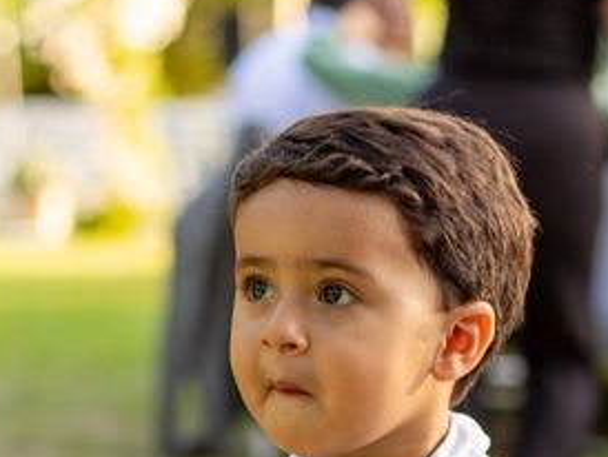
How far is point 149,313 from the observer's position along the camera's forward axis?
1118cm

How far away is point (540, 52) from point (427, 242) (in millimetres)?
2641

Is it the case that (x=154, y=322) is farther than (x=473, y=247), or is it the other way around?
(x=154, y=322)

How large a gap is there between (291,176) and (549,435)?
2.78 m

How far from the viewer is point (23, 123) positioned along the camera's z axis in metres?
19.5

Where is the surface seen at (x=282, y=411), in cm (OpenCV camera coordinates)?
(-2, 16, 187)

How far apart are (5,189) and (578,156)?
13.4m

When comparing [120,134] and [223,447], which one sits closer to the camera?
[223,447]

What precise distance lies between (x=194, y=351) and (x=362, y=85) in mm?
1016

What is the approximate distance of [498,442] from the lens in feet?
22.5

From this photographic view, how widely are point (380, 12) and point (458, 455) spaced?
6.98 m

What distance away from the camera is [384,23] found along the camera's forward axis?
8.89 meters

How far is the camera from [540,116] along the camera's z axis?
4.46 metres

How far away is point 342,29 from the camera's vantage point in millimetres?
7329

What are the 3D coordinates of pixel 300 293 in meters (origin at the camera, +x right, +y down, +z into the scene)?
(0.00, 0.06, 1.88)

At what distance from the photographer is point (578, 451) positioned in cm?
471

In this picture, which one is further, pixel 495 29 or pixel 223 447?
pixel 223 447

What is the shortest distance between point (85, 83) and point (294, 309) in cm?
1657

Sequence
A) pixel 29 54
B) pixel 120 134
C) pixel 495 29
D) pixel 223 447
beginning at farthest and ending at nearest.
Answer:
pixel 29 54 → pixel 120 134 → pixel 223 447 → pixel 495 29

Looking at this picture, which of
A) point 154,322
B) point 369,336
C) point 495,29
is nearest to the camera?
point 369,336

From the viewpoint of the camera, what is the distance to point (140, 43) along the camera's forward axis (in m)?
18.0

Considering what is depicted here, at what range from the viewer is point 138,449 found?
691cm

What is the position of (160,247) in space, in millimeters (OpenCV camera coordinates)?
(-1059, 139, 15975)
